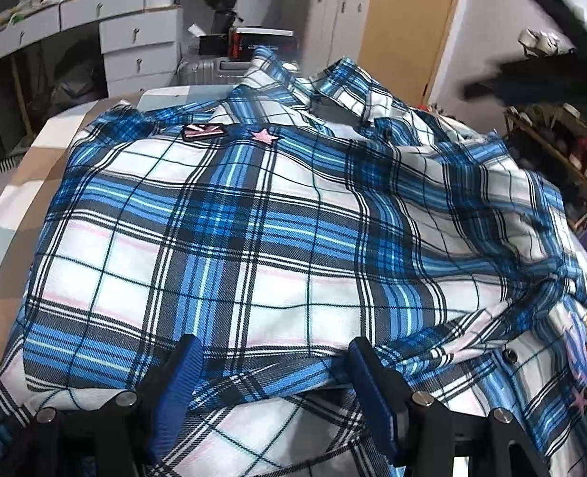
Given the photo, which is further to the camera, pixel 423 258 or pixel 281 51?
pixel 281 51

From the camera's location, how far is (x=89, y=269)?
0.365 feet

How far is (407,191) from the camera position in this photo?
0.215m

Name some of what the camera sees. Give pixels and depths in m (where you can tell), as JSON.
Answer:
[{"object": "checked cloth", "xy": [37, 145], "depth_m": 0.224}, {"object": "shoe rack", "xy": [559, 149]}]

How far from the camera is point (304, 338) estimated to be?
4.74 inches

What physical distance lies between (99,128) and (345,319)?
0.703 ft

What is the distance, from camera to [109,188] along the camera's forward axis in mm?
140

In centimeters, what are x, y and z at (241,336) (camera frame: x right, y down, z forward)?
(-2.2, 4.1, 11.8)

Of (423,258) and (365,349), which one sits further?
(423,258)

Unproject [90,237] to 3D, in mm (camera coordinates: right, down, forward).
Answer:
(-99, -3, 119)

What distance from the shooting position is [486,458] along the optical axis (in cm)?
4.9

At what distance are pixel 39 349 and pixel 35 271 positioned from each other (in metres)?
0.039

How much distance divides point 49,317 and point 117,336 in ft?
0.118

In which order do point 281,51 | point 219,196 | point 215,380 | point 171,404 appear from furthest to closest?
point 281,51 → point 219,196 → point 215,380 → point 171,404

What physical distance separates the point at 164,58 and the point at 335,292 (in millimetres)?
1442

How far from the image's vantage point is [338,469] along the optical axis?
0.292 feet

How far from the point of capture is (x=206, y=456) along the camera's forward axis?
0.271 ft

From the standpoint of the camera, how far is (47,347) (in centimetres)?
8.6
